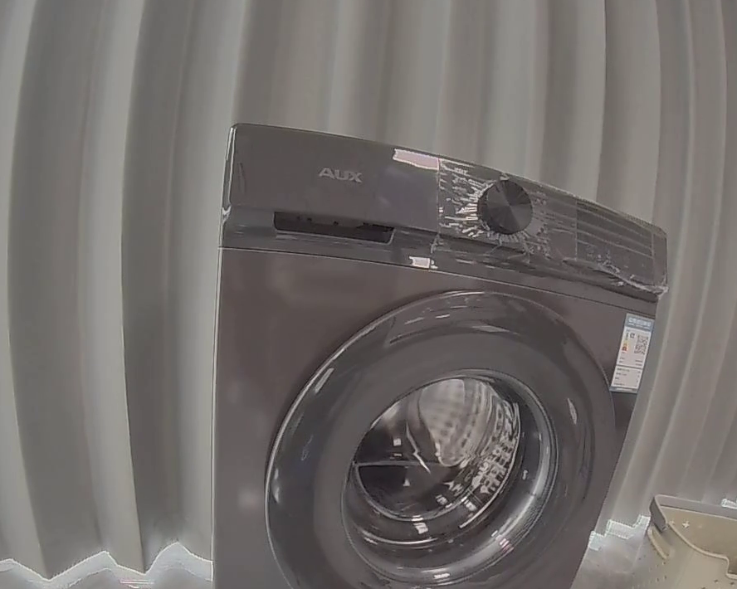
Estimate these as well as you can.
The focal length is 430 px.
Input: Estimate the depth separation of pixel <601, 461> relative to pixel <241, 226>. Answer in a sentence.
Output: It's 16.0 cm farther away.
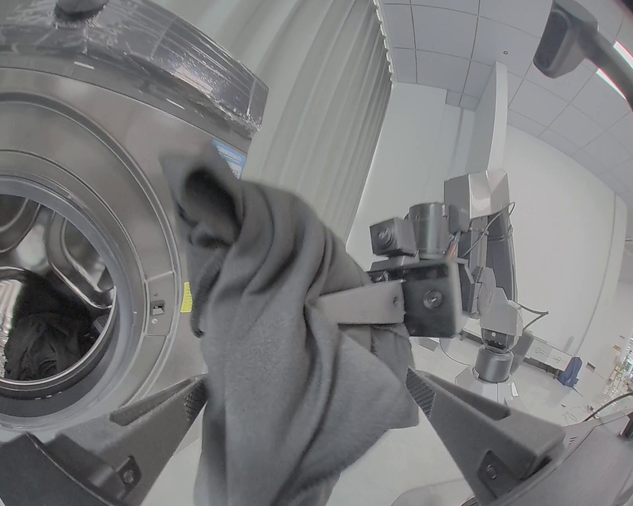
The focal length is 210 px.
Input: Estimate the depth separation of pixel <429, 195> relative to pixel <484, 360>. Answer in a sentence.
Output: It's 189.9 cm farther away.
